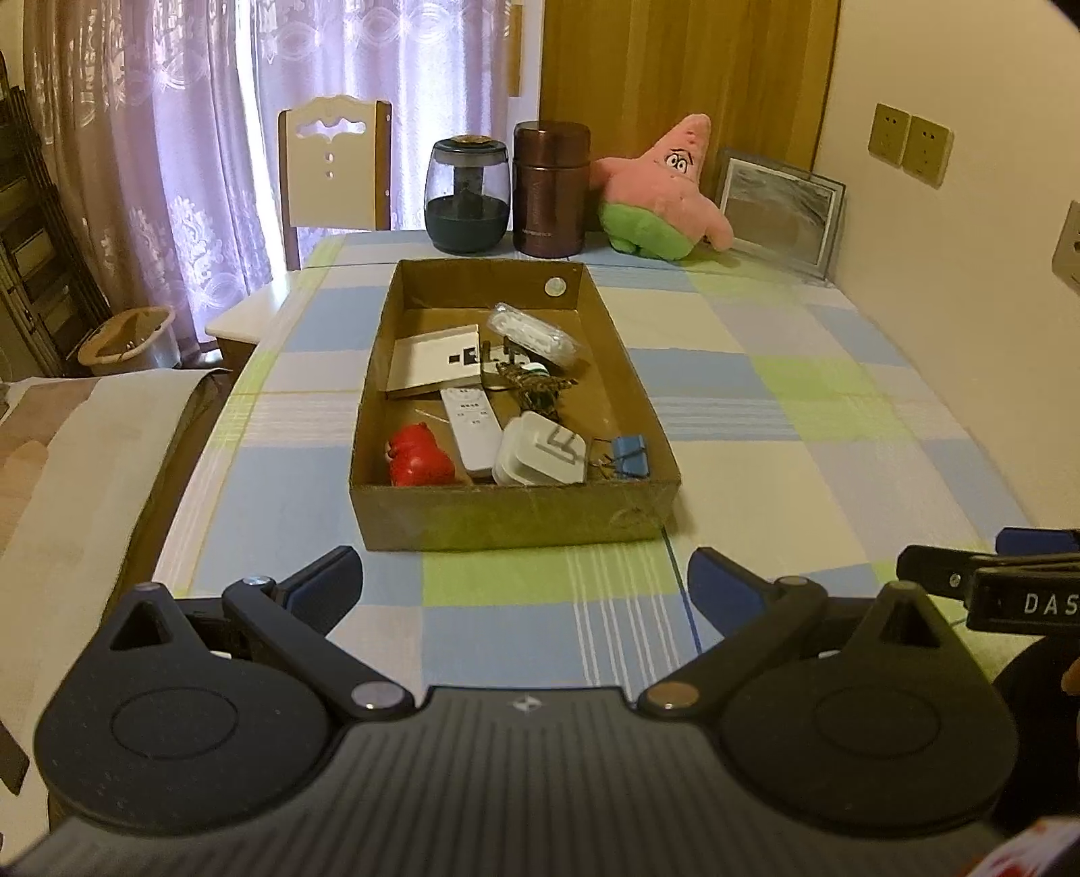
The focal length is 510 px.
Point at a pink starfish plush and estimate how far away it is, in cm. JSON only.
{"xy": [665, 192], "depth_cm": 62.4}
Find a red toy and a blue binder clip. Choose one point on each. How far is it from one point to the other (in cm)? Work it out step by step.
Red toy: at (420, 459), depth ≈ 33.9 cm
Blue binder clip: at (630, 455), depth ≈ 35.3 cm
Difference in the image plane ≈ 14.6 cm
Depth difference = 35.3 - 33.9 = 1.4 cm
Distance = √(difference in the image plane² + depth difference²) = √(14.6² + 1.4²) = 14.7 cm
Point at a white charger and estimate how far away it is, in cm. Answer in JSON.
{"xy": [541, 455], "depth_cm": 34.8}
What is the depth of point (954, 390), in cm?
47.1
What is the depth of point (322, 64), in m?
1.128
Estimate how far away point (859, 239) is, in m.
0.630
